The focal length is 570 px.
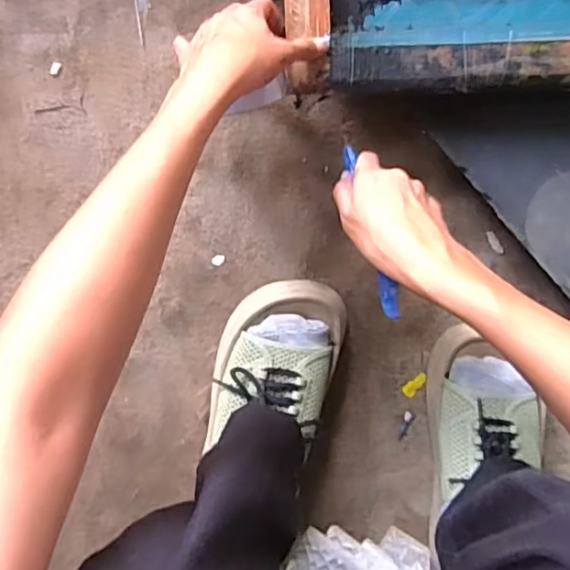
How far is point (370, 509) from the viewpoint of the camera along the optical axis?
60.5cm

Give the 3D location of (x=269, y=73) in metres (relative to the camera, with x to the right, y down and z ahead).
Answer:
(-0.011, -0.145, 0.362)

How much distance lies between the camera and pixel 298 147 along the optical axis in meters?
0.519

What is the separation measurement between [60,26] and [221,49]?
238 millimetres

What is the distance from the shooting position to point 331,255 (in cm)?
54.5

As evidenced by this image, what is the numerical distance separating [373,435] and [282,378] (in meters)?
0.132

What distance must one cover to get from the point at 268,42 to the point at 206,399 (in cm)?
34.3

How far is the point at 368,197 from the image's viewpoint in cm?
39.9

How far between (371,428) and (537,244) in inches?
9.21

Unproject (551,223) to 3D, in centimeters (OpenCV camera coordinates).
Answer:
(22.7, -5.9, 48.8)

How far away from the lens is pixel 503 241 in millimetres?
539

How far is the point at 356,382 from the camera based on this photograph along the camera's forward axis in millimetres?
572

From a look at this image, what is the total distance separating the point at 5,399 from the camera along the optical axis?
0.774 feet

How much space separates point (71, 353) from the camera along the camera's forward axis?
10.00 inches

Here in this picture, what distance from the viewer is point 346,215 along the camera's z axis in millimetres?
413

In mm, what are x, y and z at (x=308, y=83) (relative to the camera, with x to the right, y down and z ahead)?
(18, -164, 431)
